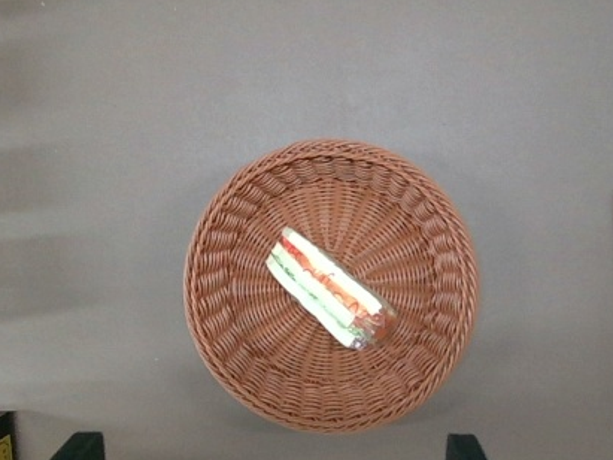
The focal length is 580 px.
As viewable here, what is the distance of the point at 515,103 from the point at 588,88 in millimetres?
78

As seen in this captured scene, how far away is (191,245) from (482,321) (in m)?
0.319

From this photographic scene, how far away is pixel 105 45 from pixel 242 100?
0.162 meters

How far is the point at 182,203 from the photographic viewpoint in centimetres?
63.8

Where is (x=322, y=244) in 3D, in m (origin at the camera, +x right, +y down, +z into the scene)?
(0.018, 0.016, 0.615)

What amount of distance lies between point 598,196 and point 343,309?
31.1 cm

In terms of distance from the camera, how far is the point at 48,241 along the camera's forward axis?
0.649 meters

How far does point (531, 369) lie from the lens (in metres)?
0.614

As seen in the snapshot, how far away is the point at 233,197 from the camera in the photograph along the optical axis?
0.586 m

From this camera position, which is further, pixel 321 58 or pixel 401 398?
pixel 321 58

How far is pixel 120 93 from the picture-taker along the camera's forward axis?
64.1cm

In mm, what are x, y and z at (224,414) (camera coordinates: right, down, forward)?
(-91, 206, 639)

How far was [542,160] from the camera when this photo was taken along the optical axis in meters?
0.610

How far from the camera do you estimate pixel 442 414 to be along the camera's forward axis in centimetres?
62.1

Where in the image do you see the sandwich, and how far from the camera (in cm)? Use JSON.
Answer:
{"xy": [330, 288], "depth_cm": 53.1}

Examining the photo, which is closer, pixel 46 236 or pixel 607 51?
pixel 607 51

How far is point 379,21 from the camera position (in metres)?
0.620
